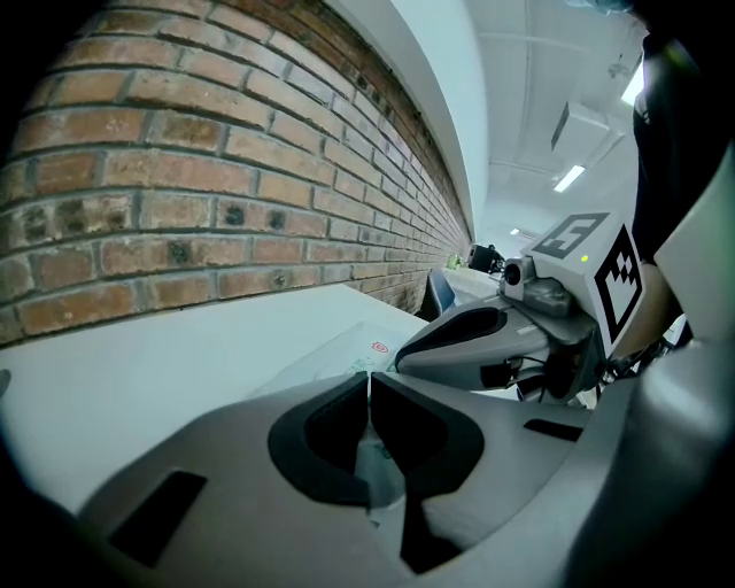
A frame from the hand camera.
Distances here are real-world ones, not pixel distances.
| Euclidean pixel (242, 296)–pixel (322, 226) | 23.1 cm |
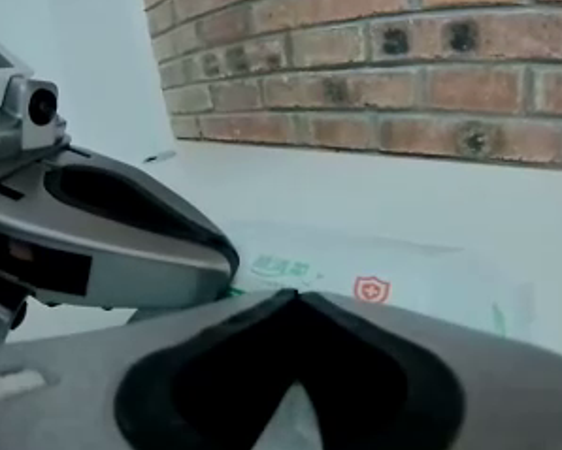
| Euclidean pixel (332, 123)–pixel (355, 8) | 16.1 cm |
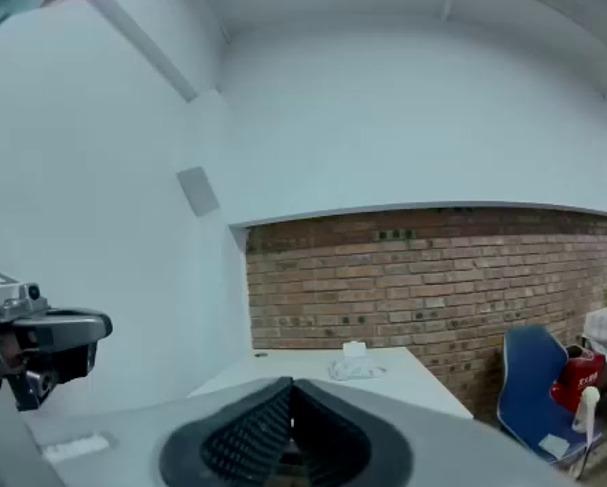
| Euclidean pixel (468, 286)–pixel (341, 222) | 75.2 cm |
